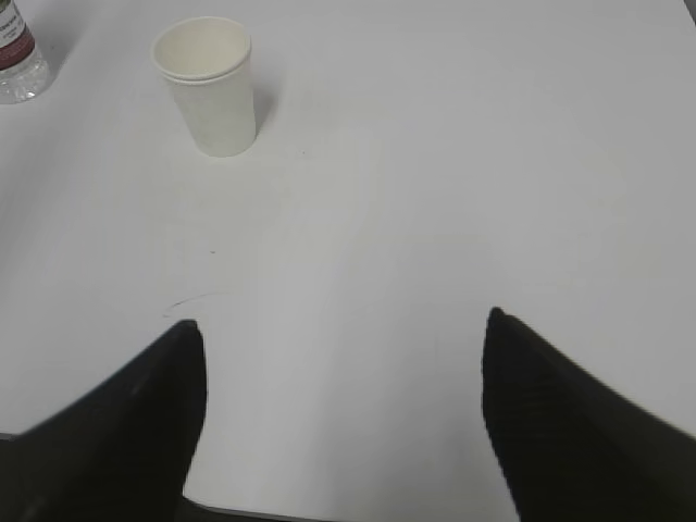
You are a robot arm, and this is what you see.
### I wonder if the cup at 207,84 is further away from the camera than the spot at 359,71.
no

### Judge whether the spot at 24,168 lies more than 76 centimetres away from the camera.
no

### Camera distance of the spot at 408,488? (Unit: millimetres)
about 296 millimetres

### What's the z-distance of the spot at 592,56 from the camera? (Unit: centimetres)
about 52.1 centimetres

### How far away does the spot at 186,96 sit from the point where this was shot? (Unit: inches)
about 15.2 inches

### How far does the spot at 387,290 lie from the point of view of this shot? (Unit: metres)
about 0.369 metres

